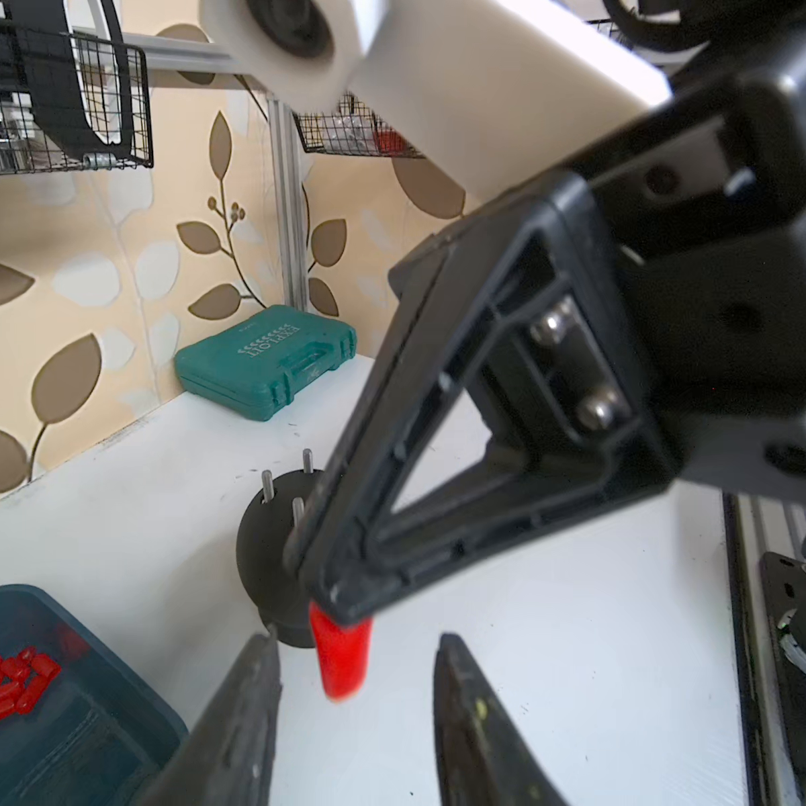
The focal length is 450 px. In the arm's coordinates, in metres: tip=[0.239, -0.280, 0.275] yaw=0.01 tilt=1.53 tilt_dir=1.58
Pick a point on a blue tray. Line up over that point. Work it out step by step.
Blue tray: pixel (78, 753)
Going straight down, the gripper lands: below the image
Offset right in the image ≈ -0.194 m
Offset up in the image ≈ 0.102 m
Image right, in the arm's axes = (cos(yaw), sin(yaw)) = (cos(0.01), sin(0.01)) = (1.000, 0.010)
Image up, in the arm's axes = (-sin(yaw), cos(yaw)) = (-0.010, 1.000)
Move = offset right * image right + offset up * image up = -0.194 * (1.000, 0.010) + 0.102 * (-0.010, 1.000) = (-0.195, 0.100) m
Target = tip + move = (0.239, -0.280) + (-0.195, 0.100) = (0.044, -0.180) m
Length of the move = sqrt((-0.195)^2 + 0.100^2) = 0.219 m
Lined up before the move (within 0.02 m)? 0.219 >= 0.02, so no
